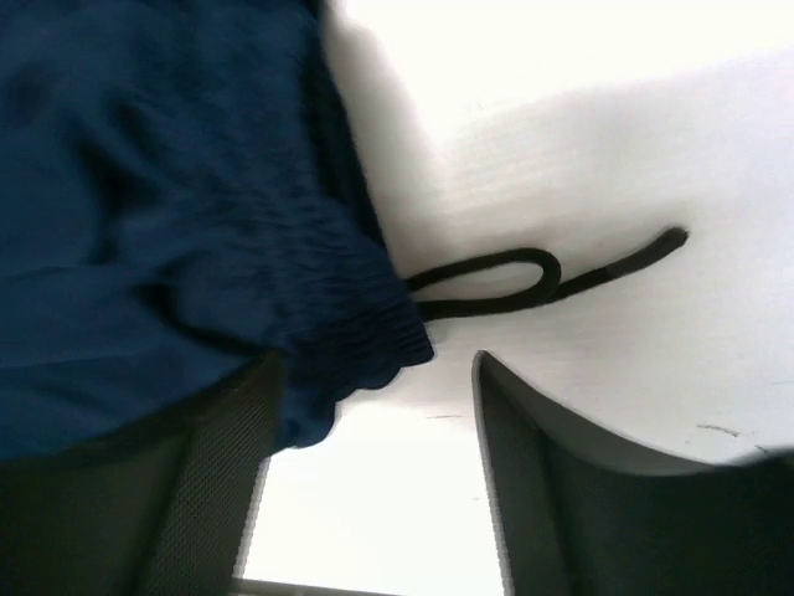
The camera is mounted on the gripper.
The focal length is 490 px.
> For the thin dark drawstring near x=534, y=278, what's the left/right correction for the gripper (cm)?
Probably 5.8 centimeters to the right.
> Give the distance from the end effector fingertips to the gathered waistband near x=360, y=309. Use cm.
approx 4.6 centimeters
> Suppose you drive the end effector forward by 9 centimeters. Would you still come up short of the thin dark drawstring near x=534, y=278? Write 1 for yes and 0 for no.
0
